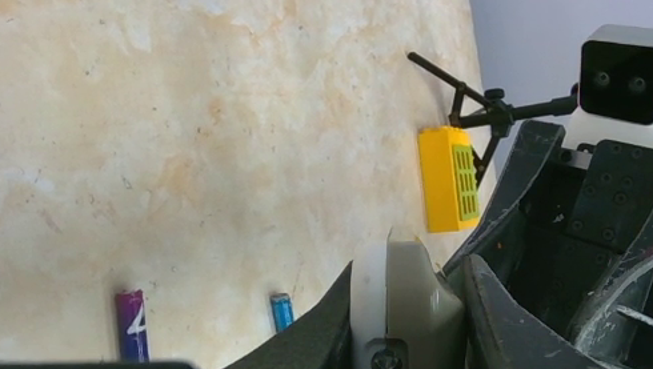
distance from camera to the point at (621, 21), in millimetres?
694 mm or so.
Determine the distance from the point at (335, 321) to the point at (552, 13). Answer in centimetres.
About 75 cm, straight-line.
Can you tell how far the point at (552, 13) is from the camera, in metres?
Maybe 0.74 m.
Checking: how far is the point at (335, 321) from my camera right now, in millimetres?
I'd say 100 mm.
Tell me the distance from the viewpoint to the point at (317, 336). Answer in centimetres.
It's roughly 9 cm from the lens.
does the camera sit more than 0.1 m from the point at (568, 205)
Yes.
